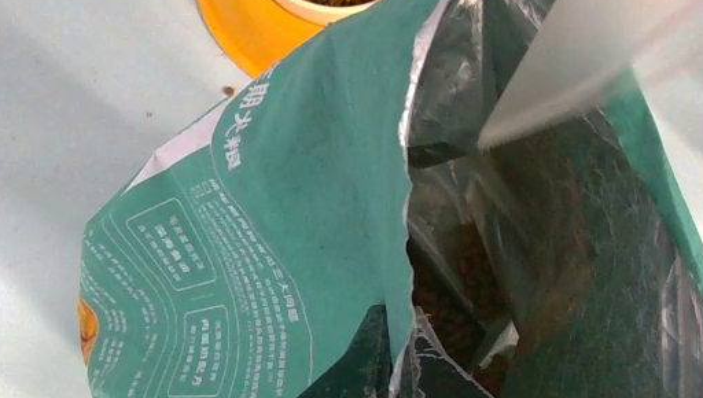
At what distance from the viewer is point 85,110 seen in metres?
0.453

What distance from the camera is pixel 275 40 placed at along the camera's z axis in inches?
17.39

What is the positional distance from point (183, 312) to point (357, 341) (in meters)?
0.114

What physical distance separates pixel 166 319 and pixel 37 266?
260 mm

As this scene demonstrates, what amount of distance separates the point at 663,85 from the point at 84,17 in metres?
0.467

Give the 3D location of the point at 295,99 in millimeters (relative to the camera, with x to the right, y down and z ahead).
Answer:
(-14, -25, 154)

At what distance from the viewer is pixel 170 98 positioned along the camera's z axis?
0.459 m

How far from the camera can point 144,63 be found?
0.463m

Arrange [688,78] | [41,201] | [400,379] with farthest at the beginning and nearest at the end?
[688,78], [41,201], [400,379]

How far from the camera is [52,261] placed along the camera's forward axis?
43.0 cm

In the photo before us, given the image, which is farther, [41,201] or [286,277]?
[41,201]

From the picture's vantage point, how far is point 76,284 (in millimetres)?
428

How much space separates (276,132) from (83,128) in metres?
0.338

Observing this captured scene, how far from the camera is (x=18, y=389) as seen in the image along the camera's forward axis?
411 millimetres

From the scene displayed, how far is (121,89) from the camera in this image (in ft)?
1.503

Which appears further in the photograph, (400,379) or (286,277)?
(286,277)

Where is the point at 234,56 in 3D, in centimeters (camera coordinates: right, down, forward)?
(-8.7, -10.6, 46.5)

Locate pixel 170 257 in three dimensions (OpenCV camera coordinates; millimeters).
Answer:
(-62, 21, 209)

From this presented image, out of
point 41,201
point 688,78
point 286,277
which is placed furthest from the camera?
point 688,78

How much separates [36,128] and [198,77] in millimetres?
119

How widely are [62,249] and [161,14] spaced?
189 mm

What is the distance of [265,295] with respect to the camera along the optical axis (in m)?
0.177

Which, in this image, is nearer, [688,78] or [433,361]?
[433,361]
